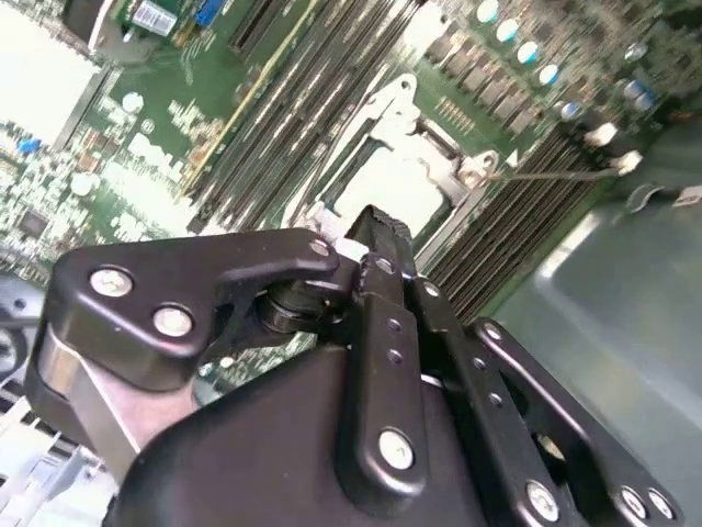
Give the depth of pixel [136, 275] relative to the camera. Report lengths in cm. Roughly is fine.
8 cm
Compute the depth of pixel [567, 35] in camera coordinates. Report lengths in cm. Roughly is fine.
20 cm
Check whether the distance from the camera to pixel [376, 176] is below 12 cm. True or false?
False
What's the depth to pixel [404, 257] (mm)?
147 mm
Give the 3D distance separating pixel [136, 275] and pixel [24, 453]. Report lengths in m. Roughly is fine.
0.22 m
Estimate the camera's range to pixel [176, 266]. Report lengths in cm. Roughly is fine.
8 cm
